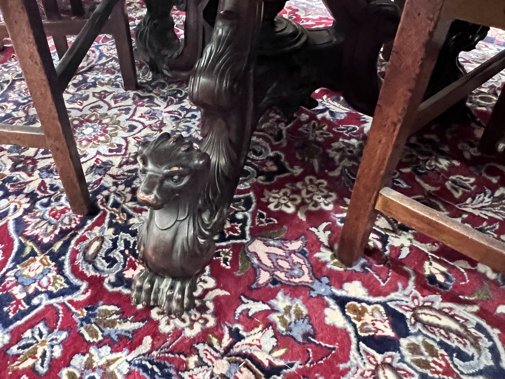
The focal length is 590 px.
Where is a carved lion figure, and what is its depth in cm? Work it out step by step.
Position in the image: (172, 220)
Opposite edges: (169, 311), (176, 135)
Apparent size = √((176 - 169)² + (311 - 135)²) = 176 px
Physical size ≈ 23.2 cm
Depth = focal length · physical size / apparent size = 590 · 23.2 / 176 = 77.8 cm
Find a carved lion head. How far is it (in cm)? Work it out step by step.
Position in the image: (170, 170)
Opposite edges: (136, 195), (198, 150)
Apparent size = √((198 - 136)² + (195 - 150)²) = 77 px
Physical size ≈ 9.7 cm
Depth = focal length · physical size / apparent size = 590 · 9.7 / 77 = 74.3 cm
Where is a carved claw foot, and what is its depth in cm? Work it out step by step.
Position in the image: (164, 292)
Opposite edges: (132, 286), (194, 298)
Apparent size = √((194 - 132)² + (298 - 286)²) = 63 px
Physical size ≈ 8.6 cm
Depth = focal length · physical size / apparent size = 590 · 8.6 / 63 = 80.5 cm
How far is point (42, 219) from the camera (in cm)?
94.7
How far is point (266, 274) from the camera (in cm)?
84.9
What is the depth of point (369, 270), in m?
0.86
